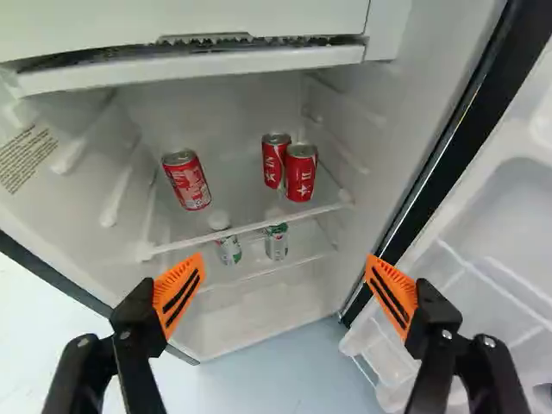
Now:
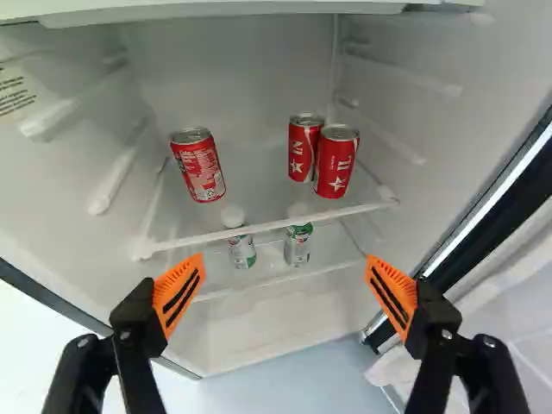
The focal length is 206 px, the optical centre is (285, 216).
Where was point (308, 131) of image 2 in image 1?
[277, 148]
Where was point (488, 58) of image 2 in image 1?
[399, 98]
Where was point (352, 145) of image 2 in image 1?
[311, 160]
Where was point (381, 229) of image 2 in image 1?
[344, 225]
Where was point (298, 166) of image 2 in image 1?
[272, 175]
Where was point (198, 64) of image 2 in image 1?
[181, 89]
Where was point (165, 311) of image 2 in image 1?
on the gripper
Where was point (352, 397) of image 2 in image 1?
[330, 367]
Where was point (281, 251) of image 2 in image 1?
[263, 248]
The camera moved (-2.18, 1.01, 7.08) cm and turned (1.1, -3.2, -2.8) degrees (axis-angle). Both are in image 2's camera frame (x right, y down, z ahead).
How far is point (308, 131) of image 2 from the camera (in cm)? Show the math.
In image 1: (277, 148)
Lens distortion: small
Without the rotation = (277, 148) rotated by (-1.1, 3.2, 2.8) degrees = (292, 152)
Disparity in y = 152 - 131 = 21 px
Pixels from centre = 152 - 216 = -64 px
Depth = (focal length · move down - pixels from centre · move ahead) / disparity = (206 · 1.01 - (-64) · 7.08) / 21 = (208.06 - (-453.12)) / 21 = 661.18 / 21 = 31.5 cm
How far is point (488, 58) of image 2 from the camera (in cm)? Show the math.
In image 1: (399, 98)
Lens distortion: too large to triangulate
Depth ≈ 18.1 cm
